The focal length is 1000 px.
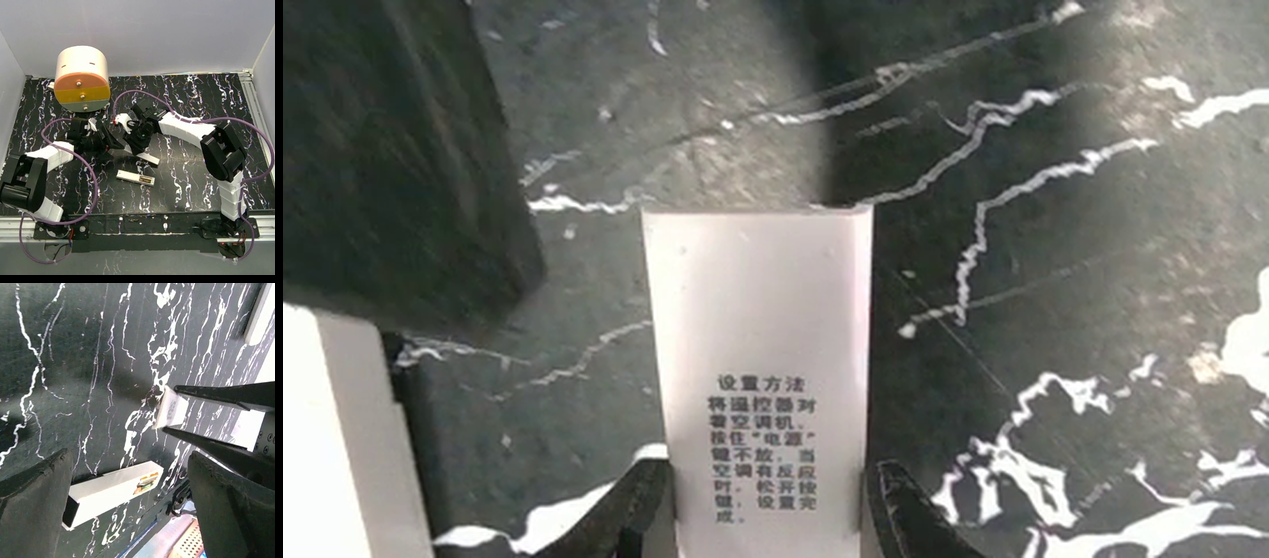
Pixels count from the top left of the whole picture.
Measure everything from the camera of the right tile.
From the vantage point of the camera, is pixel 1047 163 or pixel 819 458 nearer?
pixel 819 458

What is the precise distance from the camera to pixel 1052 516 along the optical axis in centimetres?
17.9

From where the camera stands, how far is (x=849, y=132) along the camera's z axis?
17.1 centimetres

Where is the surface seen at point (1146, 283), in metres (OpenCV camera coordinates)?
(0.062, 0.001, 0.165)

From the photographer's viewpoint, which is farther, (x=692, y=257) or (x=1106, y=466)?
(x=1106, y=466)

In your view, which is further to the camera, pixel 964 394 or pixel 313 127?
pixel 964 394

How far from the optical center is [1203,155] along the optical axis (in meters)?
0.16

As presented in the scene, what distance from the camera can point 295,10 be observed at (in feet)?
0.23

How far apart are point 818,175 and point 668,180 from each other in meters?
0.03

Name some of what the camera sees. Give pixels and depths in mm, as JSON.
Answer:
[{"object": "white remote control", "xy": [760, 377], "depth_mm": 137}]

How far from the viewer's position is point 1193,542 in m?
0.17

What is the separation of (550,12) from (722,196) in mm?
43

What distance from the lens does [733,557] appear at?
0.502 feet

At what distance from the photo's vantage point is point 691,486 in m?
0.15

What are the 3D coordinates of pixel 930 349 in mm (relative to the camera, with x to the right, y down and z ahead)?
(28, 13, 177)

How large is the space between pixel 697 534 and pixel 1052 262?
0.07m

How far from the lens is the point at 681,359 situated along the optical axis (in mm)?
136

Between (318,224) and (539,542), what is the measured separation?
138 mm
